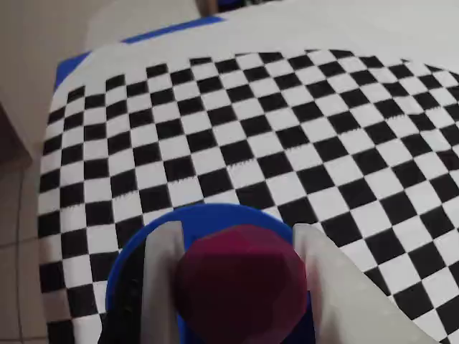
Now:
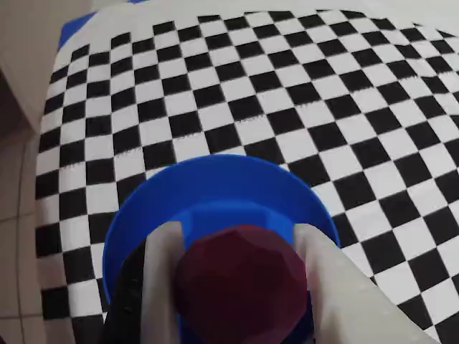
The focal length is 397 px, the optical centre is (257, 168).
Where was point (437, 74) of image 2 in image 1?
[424, 111]
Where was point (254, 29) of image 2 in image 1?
[244, 71]
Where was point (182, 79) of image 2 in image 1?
[175, 124]
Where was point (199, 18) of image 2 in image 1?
[190, 60]
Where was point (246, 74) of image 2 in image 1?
[237, 119]
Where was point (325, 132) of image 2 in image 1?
[313, 174]
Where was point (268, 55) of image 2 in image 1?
[258, 98]
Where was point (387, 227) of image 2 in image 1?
[373, 264]
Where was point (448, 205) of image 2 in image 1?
[433, 240]
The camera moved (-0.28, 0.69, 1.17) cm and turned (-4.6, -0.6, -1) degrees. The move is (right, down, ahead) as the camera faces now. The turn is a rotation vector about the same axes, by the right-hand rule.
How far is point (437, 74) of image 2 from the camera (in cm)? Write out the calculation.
In image 1: (424, 111)
Lens distortion: too large to triangulate
Estimated depth ≈ 26.8 cm
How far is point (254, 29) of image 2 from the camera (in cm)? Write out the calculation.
In image 1: (244, 71)
Lens distortion: too large to triangulate
Estimated depth ≈ 30.9 cm
